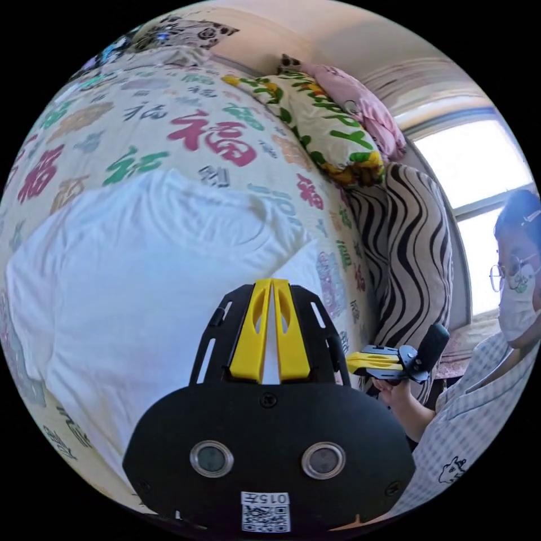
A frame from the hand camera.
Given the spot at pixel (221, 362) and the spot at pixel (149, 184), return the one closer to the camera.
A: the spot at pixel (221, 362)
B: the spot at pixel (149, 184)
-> A
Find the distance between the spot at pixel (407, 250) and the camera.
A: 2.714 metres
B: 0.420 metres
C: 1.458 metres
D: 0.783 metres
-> B
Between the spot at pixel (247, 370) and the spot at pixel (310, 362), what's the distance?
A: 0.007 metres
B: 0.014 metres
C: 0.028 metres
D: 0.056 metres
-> C
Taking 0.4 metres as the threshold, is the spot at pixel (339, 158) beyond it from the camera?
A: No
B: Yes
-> B
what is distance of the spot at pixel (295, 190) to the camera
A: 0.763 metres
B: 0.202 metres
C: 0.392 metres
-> C
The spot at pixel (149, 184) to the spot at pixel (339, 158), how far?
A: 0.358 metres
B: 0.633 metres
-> B
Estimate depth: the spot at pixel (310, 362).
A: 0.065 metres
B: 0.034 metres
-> A
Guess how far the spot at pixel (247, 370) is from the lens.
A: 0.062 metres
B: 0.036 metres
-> A
